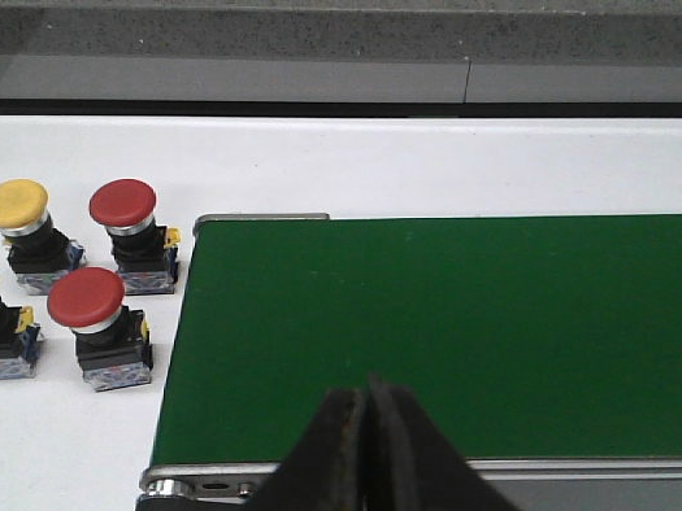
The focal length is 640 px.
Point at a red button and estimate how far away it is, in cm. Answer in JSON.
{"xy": [122, 201], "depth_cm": 37.3}
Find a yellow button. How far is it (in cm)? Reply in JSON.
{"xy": [13, 204], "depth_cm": 37.0}
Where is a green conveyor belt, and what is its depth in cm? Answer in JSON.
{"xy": [567, 336], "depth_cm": 32.2}
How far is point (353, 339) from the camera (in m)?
0.322
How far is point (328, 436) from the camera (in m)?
0.092
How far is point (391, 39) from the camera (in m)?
0.485
